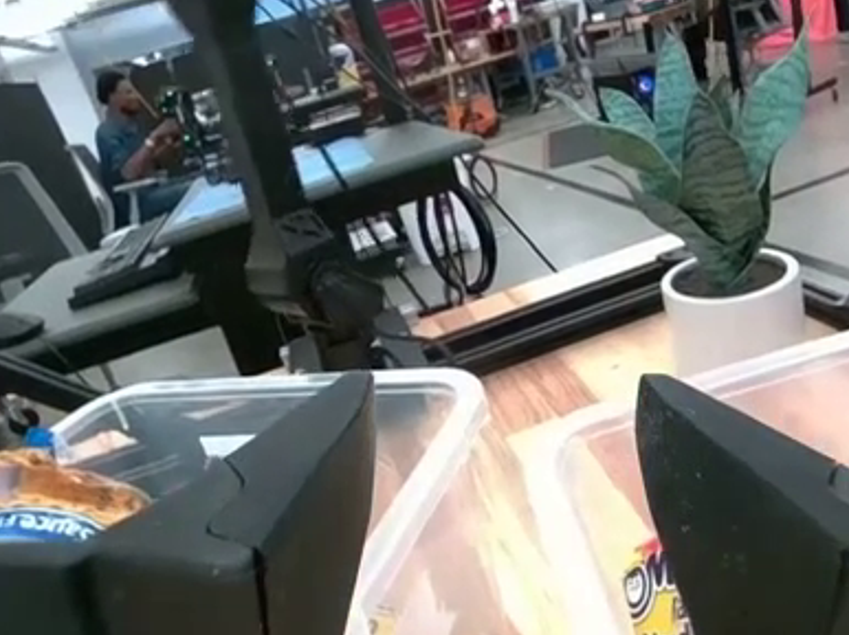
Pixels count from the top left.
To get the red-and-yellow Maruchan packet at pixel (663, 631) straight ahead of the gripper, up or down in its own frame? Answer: Down.
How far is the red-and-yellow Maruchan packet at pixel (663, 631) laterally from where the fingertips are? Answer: Right 2.4 in.
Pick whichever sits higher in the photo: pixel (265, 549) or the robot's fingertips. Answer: The robot's fingertips.
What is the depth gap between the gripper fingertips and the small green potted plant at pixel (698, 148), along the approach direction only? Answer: Approximately 14.0 in.
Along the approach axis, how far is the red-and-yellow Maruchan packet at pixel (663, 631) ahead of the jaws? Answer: Approximately 3.0 in.
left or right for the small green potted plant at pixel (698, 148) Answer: Right.
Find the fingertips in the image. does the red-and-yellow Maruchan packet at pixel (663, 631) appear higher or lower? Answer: Lower.
